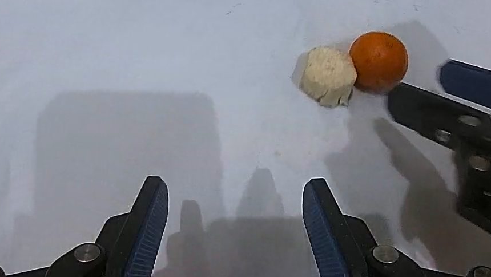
Input: If you covered the right half of this photo with your hand, would most of the beige speckled chunk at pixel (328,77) still be visible?
Output: no
Input: Because of the beige speckled chunk, which side of the frame is the risky lane, right or left?
Output: right
